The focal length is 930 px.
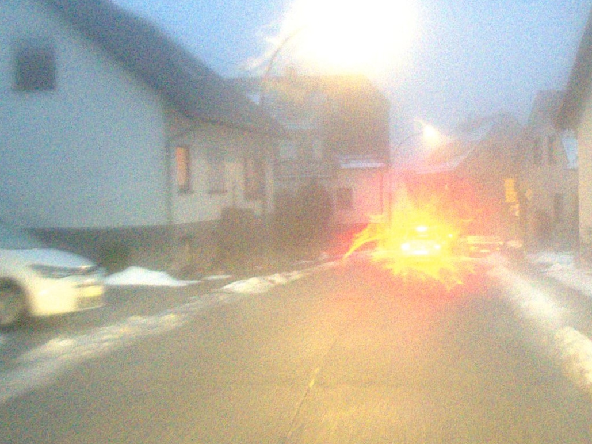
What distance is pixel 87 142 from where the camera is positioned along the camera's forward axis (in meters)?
25.3

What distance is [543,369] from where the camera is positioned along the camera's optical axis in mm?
9906

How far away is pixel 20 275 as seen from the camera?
514 inches

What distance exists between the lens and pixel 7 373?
31.7 ft

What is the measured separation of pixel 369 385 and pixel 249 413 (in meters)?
1.84

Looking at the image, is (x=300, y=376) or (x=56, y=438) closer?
(x=56, y=438)

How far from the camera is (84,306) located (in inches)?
532

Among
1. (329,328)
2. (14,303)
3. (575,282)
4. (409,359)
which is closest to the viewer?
(409,359)

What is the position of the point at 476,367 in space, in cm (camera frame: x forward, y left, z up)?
(1001, -196, -152)

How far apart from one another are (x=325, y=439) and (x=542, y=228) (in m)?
44.7

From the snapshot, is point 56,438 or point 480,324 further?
point 480,324

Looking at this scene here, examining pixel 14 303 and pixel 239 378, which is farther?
pixel 14 303

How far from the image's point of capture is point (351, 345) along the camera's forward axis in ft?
39.2

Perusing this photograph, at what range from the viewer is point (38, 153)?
84.1ft

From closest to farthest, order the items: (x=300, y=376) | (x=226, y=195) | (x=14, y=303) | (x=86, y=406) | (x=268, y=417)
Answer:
1. (x=268, y=417)
2. (x=86, y=406)
3. (x=300, y=376)
4. (x=14, y=303)
5. (x=226, y=195)

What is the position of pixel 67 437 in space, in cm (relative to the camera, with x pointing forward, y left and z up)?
(694, 167, -151)

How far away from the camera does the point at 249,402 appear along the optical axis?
829cm

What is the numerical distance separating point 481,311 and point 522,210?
171ft

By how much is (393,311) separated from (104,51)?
1228 cm

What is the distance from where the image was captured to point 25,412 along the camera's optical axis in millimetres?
7897

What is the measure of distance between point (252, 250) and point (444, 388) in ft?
62.8

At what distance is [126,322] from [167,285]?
726cm

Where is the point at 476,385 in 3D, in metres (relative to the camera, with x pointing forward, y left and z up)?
(9.08, -1.78, -1.54)
